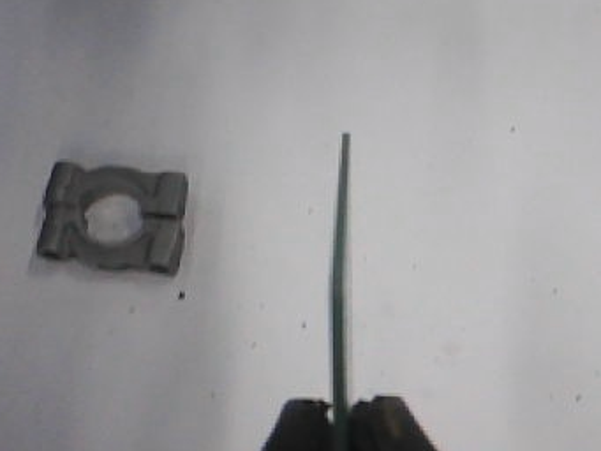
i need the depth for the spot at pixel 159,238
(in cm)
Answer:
33.0 cm.
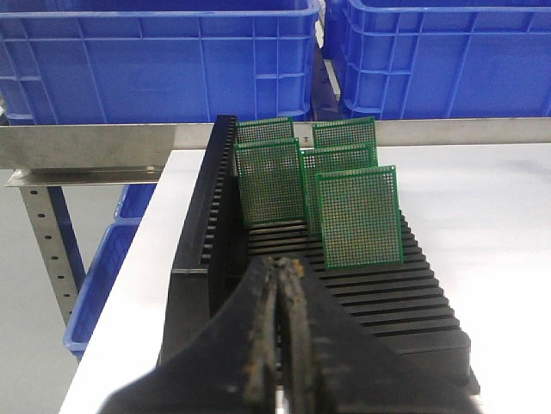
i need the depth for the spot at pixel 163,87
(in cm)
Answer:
54.5 cm.
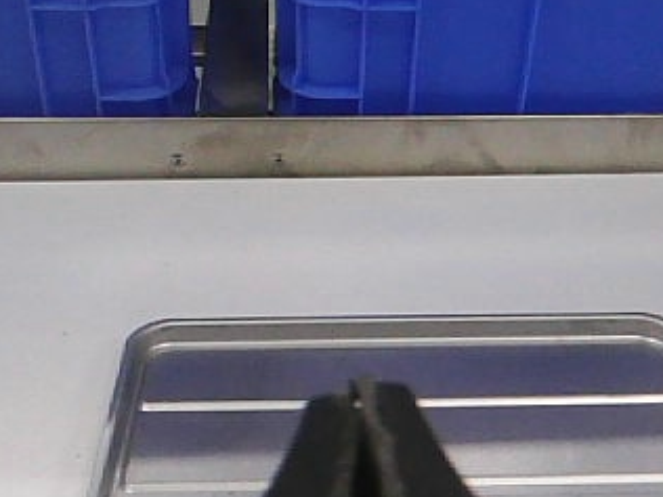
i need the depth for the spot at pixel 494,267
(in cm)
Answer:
50.5 cm.
